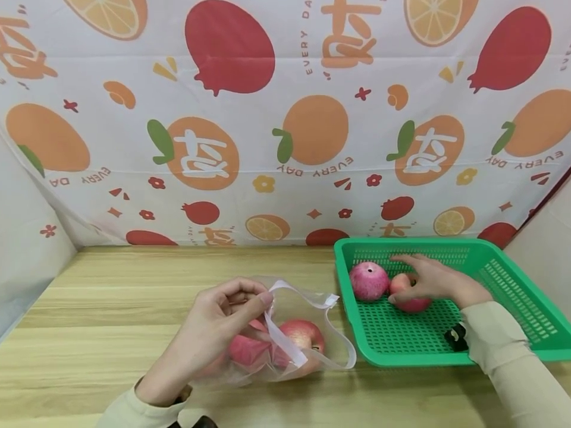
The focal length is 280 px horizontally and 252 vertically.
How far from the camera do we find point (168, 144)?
1.540 ft

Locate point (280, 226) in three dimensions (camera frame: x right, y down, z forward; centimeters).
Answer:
(-1.2, 3.0, 62.7)

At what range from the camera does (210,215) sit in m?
0.595

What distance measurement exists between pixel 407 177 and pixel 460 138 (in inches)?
4.57

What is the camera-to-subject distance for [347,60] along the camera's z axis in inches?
15.09

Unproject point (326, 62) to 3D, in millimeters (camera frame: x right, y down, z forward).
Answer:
(56, -232, 384)

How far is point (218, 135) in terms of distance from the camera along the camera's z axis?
18.28 inches

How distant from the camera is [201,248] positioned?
26.43 inches

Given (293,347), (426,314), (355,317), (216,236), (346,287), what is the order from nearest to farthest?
(293,347) < (355,317) < (346,287) < (426,314) < (216,236)

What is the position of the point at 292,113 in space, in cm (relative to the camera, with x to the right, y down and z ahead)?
(1.1, -17.3, 43.6)

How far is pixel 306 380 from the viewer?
43.9 centimetres

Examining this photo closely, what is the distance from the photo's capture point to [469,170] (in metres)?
0.560

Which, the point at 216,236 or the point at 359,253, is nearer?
the point at 359,253

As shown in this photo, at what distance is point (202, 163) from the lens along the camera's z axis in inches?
19.69

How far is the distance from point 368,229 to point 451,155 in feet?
0.808

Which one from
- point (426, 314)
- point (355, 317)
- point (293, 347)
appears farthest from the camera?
point (426, 314)

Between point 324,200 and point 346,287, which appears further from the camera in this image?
point 324,200

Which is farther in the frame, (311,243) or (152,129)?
(311,243)

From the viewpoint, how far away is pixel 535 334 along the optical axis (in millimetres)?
465

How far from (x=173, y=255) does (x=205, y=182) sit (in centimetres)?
23.1

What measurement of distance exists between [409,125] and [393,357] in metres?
0.414

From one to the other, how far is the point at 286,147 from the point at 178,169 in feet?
0.648

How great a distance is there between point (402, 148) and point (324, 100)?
0.589 feet
